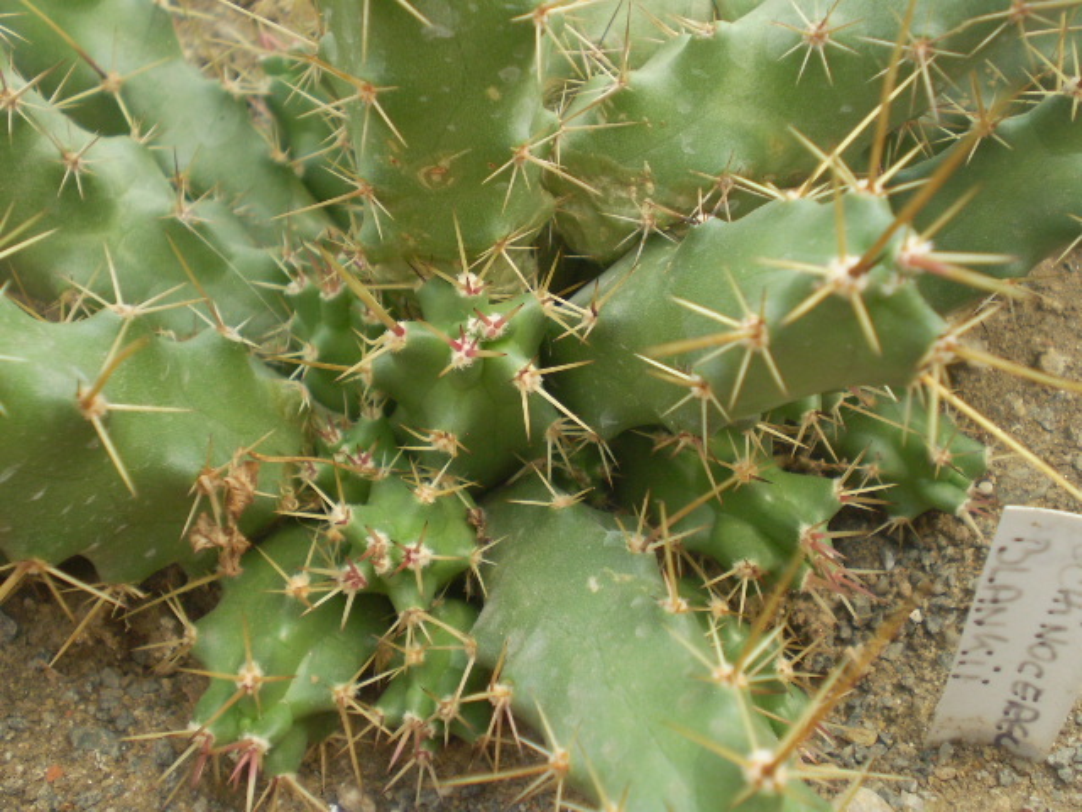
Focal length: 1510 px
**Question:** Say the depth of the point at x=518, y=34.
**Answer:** Approximately 22.0 cm

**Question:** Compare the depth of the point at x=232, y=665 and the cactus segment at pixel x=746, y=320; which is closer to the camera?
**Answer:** The cactus segment at pixel x=746, y=320

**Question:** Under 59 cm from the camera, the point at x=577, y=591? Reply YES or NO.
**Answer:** YES

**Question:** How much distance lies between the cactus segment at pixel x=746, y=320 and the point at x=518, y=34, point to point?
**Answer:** Approximately 5.6 cm

